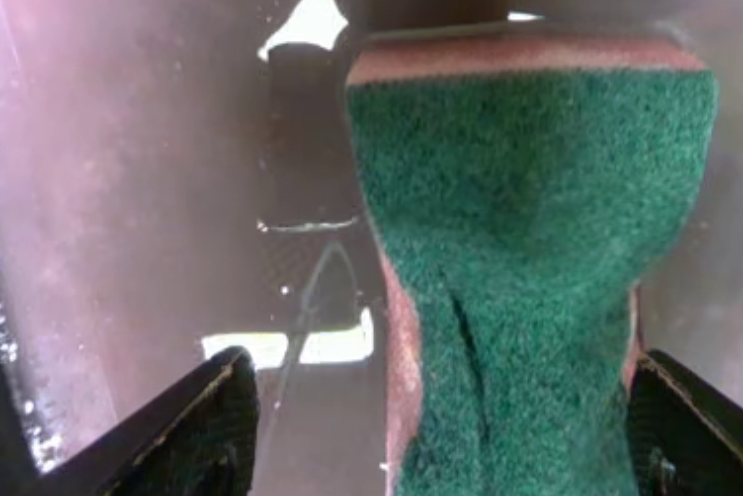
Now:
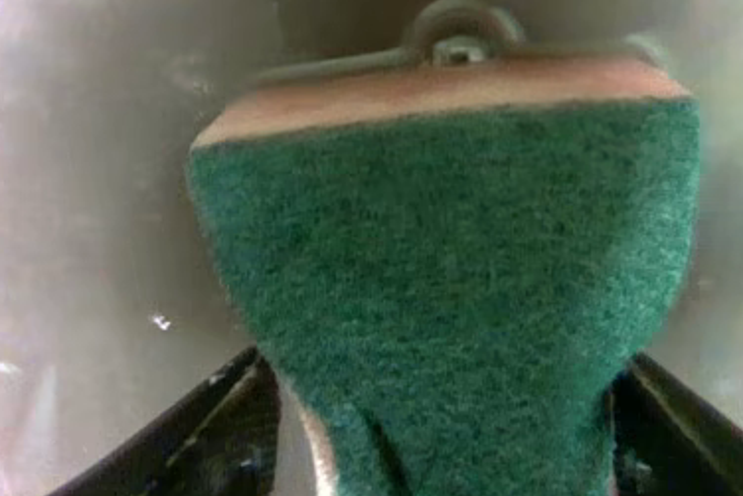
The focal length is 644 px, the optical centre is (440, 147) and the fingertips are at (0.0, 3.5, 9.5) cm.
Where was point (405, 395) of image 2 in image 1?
[487, 275]
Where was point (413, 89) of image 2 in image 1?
[504, 52]
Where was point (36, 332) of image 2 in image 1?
[177, 231]
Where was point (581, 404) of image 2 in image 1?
[611, 294]
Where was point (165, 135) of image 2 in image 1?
[293, 78]
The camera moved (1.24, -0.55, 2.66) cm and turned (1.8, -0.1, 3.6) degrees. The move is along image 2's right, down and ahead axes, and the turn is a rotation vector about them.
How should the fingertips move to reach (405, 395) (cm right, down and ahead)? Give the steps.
Match in image 1: (487, 275)
Lens distortion: small
Without the rotation = (487, 275) rotated by (-1.8, 0.1, -3.6) degrees = (497, 293)
Disparity in y = 293 - 395 = -102 px
Pixels from centre = 293 - 147 = 146 px
Depth = (focal length × move down - pixels from centre × move ahead) / disparity = (644 × (-0.55) - 146 × 2.66) / (-102) = (-354.2 - 388.36) / (-102) = -742.56 / (-102) = 7.3 cm
Right of the camera = (x - centre x) × depth / focal length = (405 - 440) × 7.3 / 644 = -0.4 cm
Down from the camera = (y - centre y) × depth / focal length = (395 - 147) × 7.3 / 644 = 2.8 cm
Offset = (right, down, depth) - fingertips = (-0.4, 2.8, 7.3) - (0.0, 3.5, 9.5) = (-0.4, -0.7, -2.2) cm
Between the fingers? maybe
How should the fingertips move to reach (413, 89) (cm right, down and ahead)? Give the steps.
Match in image 1: (504, 52)
Lens distortion: small
Without the rotation = (504, 52) rotated by (-1.8, 0.1, -3.6) degrees = (499, 69)
Disparity in x = 499 - 413 = 86 px
Pixels from centre = 499 - 440 = 59 px
Depth = (focal length × move right - pixels from centre × move ahead) / disparity = (644 × 1.24 - 59 × 2.66) / 86 = (798.56 - 156.94) / 86 = 641.62 / 86 = 7.5 cm
Right of the camera = (x - centre x) × depth / focal length = (413 - 440) × 7.5 / 644 = -0.3 cm
Down from the camera = (y - centre y) × depth / focal length = (89 - 147) × 7.5 / 644 = -0.7 cm
Offset = (right, down, depth) - fingertips = (-0.3, -0.7, 7.5) - (0.0, 3.5, 9.5) = (-0.3, -4.2, -2.0) cm
Between the fingers? no
